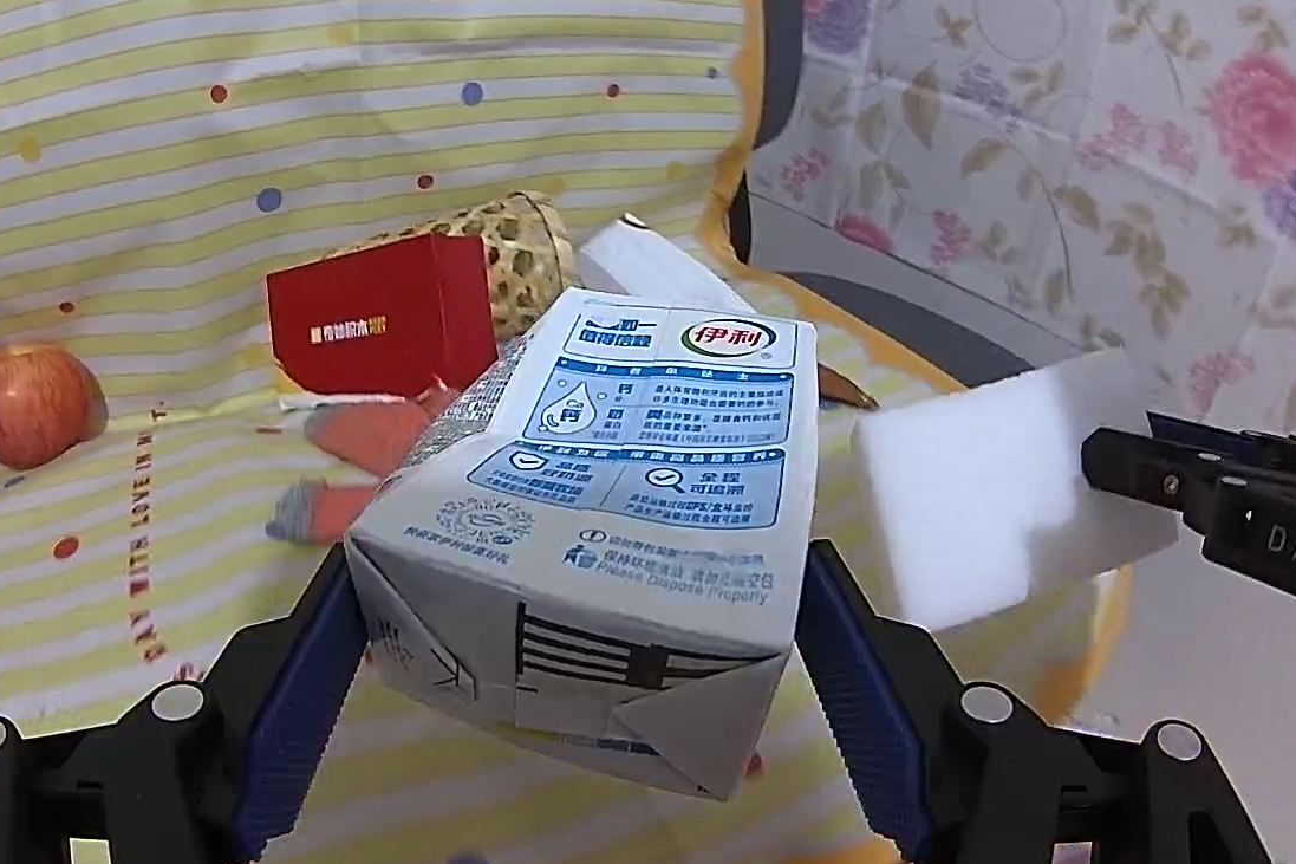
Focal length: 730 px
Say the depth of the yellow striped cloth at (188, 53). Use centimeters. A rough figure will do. about 31 cm
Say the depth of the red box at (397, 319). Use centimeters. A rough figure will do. about 35 cm
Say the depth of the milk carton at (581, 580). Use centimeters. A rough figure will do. about 9 cm
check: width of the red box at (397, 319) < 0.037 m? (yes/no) no
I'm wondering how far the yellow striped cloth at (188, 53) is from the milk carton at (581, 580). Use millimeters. about 356 mm
